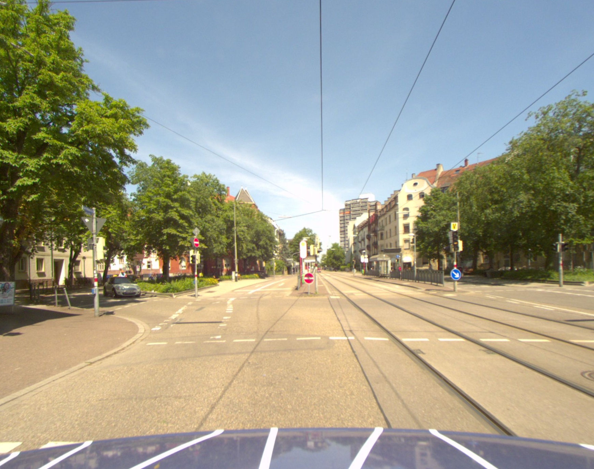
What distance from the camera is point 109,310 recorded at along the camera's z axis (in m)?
14.1

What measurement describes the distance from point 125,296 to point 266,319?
13541 mm

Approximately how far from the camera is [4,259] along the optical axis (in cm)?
1322

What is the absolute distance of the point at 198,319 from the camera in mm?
10529

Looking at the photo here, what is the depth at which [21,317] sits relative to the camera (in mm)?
10770

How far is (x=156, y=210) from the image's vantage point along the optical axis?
2686cm

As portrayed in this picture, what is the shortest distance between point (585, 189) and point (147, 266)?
3002 inches

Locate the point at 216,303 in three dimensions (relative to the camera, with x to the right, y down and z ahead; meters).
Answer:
(-4.44, 3.76, 16.18)

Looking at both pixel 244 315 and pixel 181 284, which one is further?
pixel 181 284

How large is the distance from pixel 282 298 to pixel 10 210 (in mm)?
13736

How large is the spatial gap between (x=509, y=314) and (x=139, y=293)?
20.0 metres

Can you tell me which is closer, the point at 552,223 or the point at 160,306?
the point at 160,306

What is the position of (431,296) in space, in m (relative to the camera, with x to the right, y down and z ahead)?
(7.22, 3.45, 17.11)

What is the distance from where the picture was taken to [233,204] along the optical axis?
47.3 meters

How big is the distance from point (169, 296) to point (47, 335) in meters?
12.1

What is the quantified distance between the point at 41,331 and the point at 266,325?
669 centimetres

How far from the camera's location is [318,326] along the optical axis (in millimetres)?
8704

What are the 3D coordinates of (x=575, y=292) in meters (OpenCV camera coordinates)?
(15.50, 3.36, 18.36)

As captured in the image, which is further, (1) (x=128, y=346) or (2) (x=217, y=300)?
(2) (x=217, y=300)

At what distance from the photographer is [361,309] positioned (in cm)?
1242

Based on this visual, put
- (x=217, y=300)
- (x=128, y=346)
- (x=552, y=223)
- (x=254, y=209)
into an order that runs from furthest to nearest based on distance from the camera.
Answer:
(x=254, y=209) > (x=552, y=223) > (x=217, y=300) > (x=128, y=346)

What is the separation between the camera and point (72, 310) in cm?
1342

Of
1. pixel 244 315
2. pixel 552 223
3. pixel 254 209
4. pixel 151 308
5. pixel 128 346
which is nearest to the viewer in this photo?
pixel 128 346
